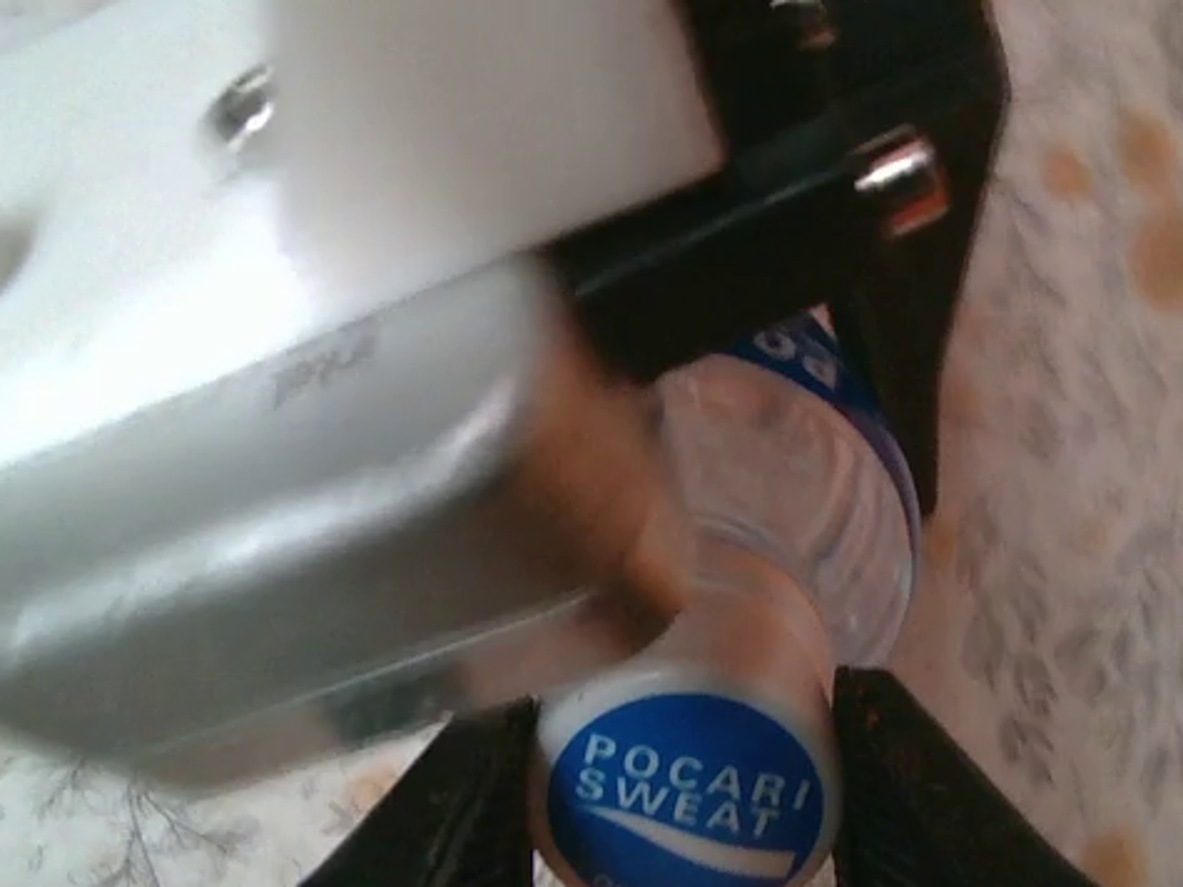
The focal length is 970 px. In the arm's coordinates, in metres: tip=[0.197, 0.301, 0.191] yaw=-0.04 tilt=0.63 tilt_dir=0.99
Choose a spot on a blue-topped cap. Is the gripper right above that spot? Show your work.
Blue-topped cap: at (688, 801)
Where the gripper would land: (679, 725)
Offset right in the image ≈ -0.005 m
Offset up in the image ≈ -0.002 m
Image right, in the arm's axes = (cos(yaw), sin(yaw)) = (cos(-0.04), sin(-0.04)) = (0.999, -0.040)
Image up, in the arm's axes = (-sin(yaw), cos(yaw)) = (0.040, 0.999)
Move = offset right × image right + offset up × image up = -0.005 × (0.999, -0.040) + (-0.002) × (0.040, 0.999) = (-0.005, -0.002) m
New position = tip + move = (0.197, 0.301) + (-0.005, -0.002) = (0.192, 0.299) m
Distance to move = √((-0.005)² + (-0.002)²) = 0.005 m
Lined up (within 0.02 m)? 0.005 < 0.02, so yes
